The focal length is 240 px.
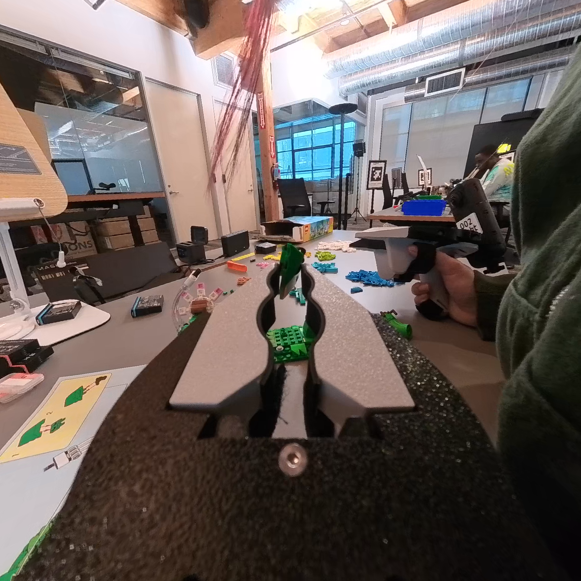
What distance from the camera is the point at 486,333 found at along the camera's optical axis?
0.896 ft

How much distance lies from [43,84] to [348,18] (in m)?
3.81

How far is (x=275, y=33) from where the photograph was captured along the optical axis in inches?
158.89

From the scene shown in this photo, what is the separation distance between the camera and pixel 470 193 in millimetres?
324

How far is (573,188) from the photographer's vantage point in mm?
137

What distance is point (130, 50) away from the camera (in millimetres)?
3158

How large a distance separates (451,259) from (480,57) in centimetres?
601.7

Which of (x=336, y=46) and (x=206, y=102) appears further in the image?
(x=336, y=46)

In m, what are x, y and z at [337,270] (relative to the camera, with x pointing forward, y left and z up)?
(0.533, -0.103, 0.043)

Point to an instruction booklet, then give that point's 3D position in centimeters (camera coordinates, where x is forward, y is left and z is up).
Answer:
(53, 418), at (20.1, 19.5, -10.5)

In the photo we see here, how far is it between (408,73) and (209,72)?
354.7 cm

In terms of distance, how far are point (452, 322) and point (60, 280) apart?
0.66 metres

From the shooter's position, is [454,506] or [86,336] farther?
[86,336]

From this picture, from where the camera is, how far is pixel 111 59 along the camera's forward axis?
302.4 cm

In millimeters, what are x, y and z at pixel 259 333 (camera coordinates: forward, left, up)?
(85, 11, -15)

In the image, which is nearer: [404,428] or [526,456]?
[404,428]

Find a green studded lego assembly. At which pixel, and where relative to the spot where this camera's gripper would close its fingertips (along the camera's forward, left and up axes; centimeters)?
[289, 341], offset (12.5, 0.1, -7.3)

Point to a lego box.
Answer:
(298, 228)

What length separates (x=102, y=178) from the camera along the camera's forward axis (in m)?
3.26

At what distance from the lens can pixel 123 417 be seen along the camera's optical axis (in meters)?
0.06
